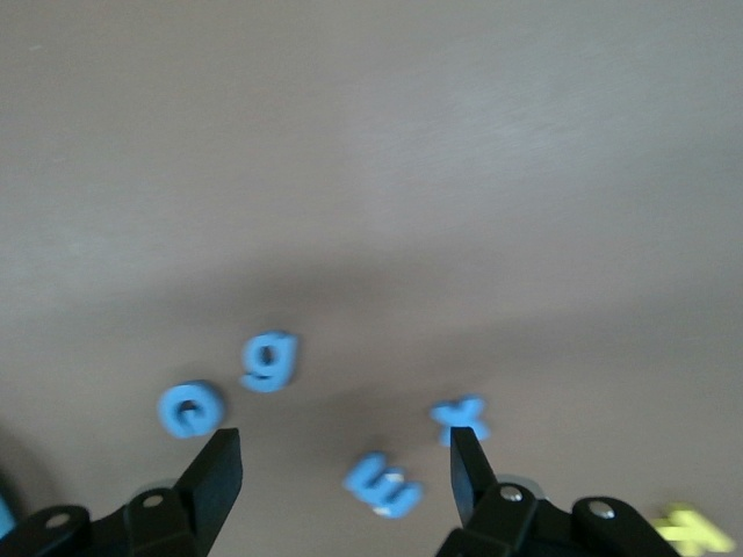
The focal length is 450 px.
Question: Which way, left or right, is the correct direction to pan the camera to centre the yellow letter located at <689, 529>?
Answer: Right

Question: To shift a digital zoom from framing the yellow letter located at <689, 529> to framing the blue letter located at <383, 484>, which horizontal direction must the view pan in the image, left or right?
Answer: Left

